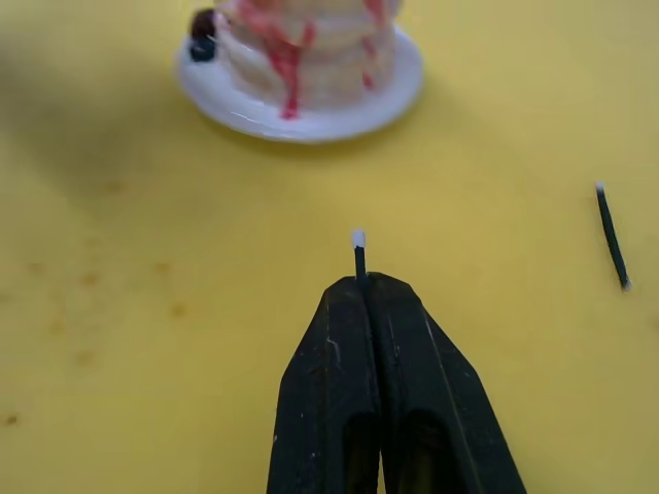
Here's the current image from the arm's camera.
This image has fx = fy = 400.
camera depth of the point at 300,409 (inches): 2.4
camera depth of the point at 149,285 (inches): 5.6
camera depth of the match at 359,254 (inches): 4.3
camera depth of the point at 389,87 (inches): 7.2
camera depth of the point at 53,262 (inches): 5.8
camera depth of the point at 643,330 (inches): 5.6
